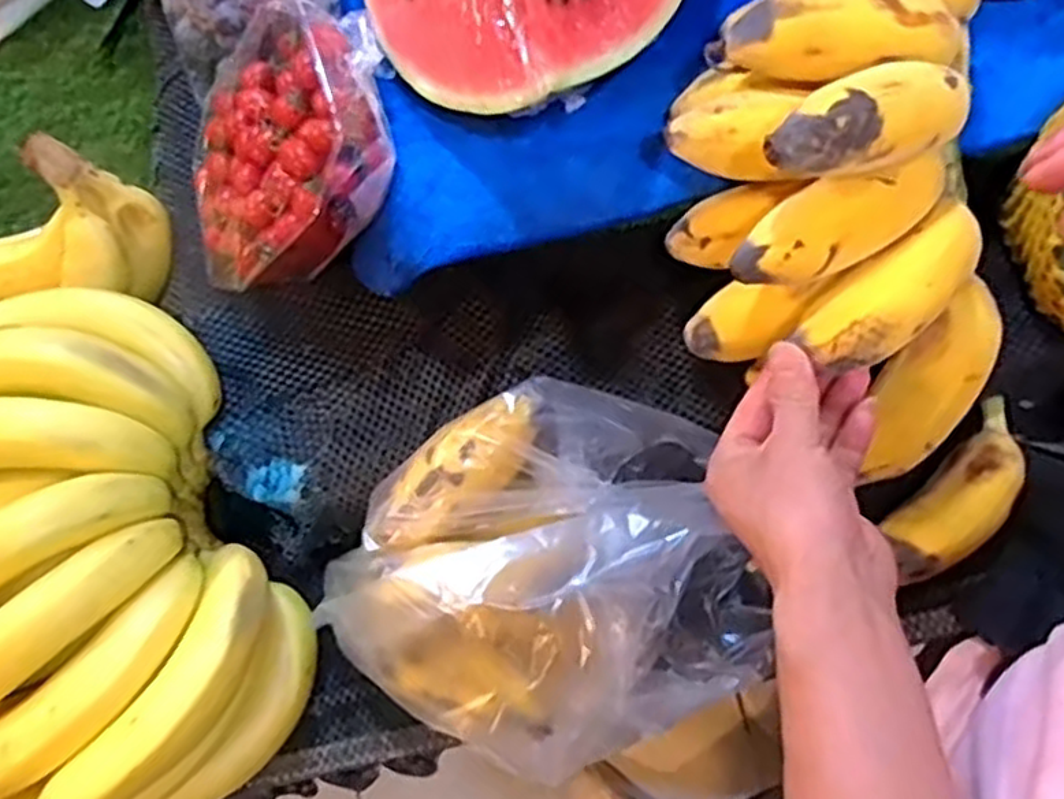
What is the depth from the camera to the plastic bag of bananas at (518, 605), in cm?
47.0
